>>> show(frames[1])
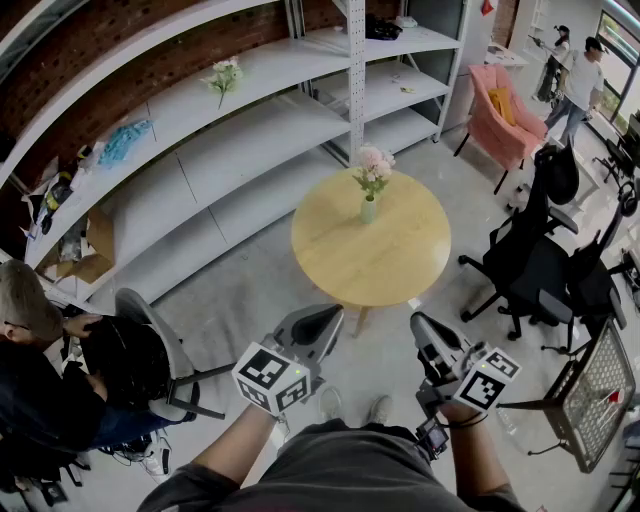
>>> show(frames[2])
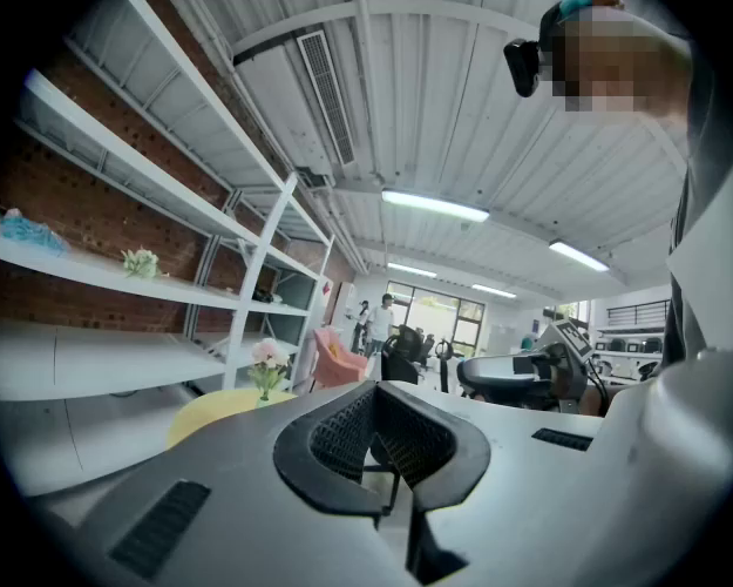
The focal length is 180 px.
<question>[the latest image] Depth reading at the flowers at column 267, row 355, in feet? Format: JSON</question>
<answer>{"estimate_ft": 1.5}</answer>
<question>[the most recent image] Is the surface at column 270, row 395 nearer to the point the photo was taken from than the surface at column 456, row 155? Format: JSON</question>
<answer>{"estimate": true}</answer>
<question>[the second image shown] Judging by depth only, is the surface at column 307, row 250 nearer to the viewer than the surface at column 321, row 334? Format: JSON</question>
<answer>{"estimate": false}</answer>
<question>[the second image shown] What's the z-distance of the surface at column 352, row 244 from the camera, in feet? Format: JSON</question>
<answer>{"estimate_ft": 11.9}</answer>
